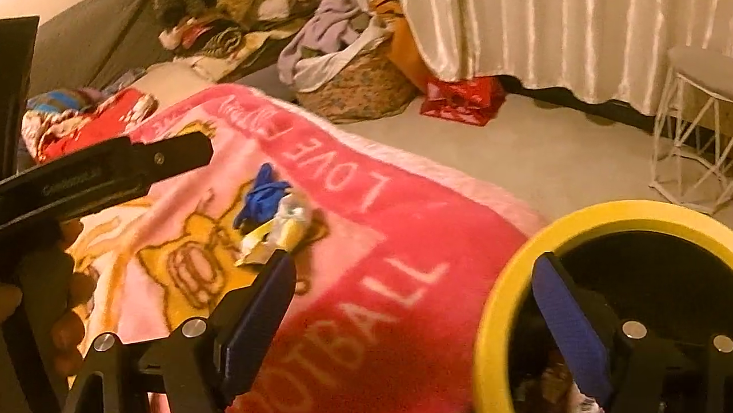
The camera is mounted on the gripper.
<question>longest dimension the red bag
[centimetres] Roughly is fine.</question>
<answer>34 centimetres</answer>
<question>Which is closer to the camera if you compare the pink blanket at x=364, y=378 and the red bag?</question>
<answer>the pink blanket</answer>
